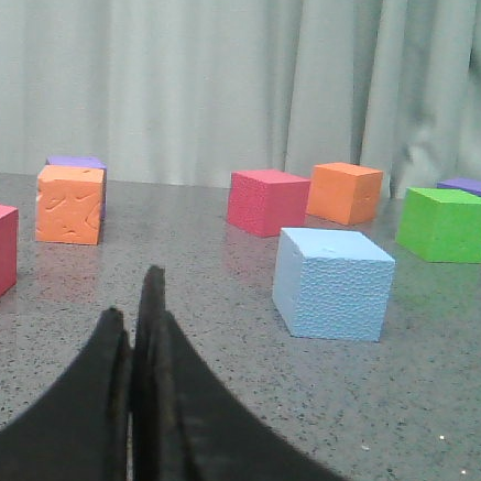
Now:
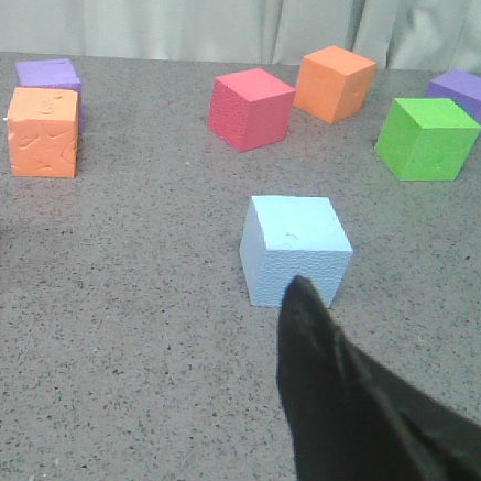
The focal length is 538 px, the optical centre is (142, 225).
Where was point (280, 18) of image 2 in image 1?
[286, 148]
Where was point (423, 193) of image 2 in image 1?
[453, 269]
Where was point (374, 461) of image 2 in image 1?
on the gripper
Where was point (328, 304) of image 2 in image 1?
[376, 338]
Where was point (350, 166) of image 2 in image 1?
hidden
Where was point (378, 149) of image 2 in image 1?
[398, 240]
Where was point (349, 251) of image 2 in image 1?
[393, 263]
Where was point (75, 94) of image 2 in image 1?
[101, 170]
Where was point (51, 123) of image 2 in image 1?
[78, 185]
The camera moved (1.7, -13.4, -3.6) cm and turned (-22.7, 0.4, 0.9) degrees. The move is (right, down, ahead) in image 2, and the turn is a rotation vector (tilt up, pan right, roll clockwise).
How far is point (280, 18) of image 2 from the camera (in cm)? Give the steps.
Match in image 1: (286, 148)
Lens distortion: small
Without the rotation = (286, 148) rotated by (22.7, -0.4, -0.9) degrees = (300, -99)
Disparity in y = -99 - 18 = -117 px
Pixels from centre = -99 - 225 = -324 px
Depth = (focal length × move down - pixels from centre × move ahead) / disparity = (538 × (-13.4) - (-324) × (-3.6)) / (-117) = (-7209.2 - 1166.4) / (-117) = -8375.6 / (-117) = 71.6 cm
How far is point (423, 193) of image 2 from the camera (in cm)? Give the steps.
Match in image 1: (453, 269)
Lens distortion: small
Without the rotation = (453, 269) rotated by (22.7, -0.4, -0.9) degrees = (462, 45)
Disparity in y = 45 - 193 = -148 px
Pixels from centre = 45 - 225 = -180 px
Depth = (focal length × move down - pixels from centre × move ahead) / disparity = (538 × (-13.4) - (-180) × (-3.6)) / (-148) = (-7209.2 - 648) / (-148) = -7857.2 / (-148) = 53.1 cm
